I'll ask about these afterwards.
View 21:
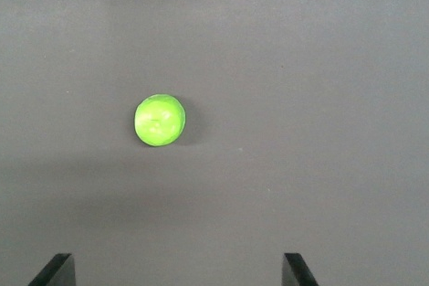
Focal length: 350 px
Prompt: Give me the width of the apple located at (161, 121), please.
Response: 7.5 cm

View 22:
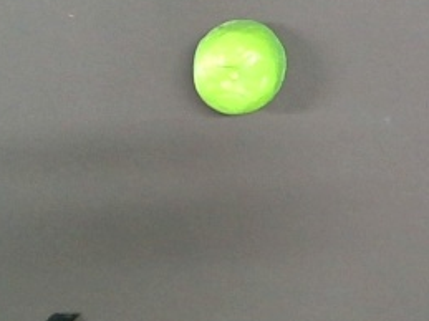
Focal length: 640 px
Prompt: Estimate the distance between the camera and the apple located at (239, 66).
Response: 49.5 cm

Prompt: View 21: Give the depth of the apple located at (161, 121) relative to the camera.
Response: 50.1 cm

